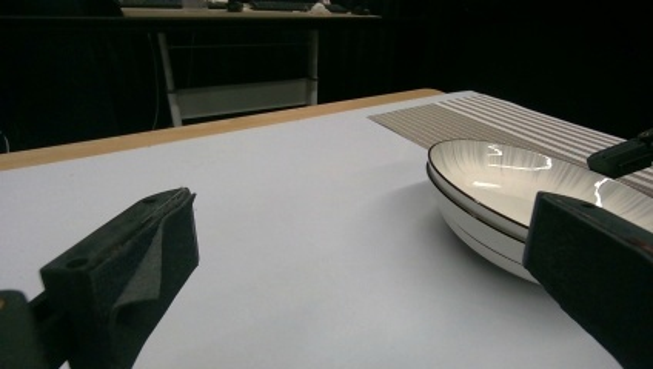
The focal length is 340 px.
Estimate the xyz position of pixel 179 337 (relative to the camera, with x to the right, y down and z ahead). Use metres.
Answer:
(-0.085, 0.088, 0.191)

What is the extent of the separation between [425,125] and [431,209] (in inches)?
8.73

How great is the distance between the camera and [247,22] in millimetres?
1113

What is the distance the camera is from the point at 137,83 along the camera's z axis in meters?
1.490

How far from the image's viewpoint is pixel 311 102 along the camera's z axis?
74.94 inches

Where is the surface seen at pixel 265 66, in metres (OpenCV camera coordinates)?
(-0.316, -0.612, 1.726)

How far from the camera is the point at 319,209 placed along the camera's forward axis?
30.7 centimetres

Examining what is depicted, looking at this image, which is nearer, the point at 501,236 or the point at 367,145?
the point at 501,236

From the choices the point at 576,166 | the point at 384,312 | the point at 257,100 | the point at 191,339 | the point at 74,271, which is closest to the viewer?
the point at 74,271

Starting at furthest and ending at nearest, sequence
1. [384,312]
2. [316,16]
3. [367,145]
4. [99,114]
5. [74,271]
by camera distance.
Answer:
[99,114], [316,16], [367,145], [384,312], [74,271]

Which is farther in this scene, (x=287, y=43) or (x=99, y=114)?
(x=287, y=43)

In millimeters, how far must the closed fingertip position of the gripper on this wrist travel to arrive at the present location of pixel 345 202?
208

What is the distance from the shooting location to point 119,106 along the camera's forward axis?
146.2 cm

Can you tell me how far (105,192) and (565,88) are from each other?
100.1cm

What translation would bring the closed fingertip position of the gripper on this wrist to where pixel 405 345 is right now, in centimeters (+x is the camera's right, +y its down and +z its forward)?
(3.7, 8.6, 8.1)

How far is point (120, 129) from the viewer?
1505 mm

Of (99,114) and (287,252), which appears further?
(99,114)

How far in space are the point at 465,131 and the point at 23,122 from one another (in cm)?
169.6

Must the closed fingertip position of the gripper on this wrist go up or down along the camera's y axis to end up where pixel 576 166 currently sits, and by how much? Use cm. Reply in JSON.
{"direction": "up", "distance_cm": 2.5}

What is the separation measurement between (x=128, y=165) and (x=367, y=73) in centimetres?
152.7

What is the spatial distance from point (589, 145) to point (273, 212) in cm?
45.5

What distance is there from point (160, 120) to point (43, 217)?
1.483 meters

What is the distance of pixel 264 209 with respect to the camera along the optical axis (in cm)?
30.3

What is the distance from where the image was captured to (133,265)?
2.46 inches

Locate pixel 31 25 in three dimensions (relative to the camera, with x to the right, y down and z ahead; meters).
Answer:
(-0.785, -0.425, 0.884)

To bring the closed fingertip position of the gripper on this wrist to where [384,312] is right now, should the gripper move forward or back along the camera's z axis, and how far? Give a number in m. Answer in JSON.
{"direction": "forward", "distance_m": 0.101}

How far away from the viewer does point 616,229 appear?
6.6 cm
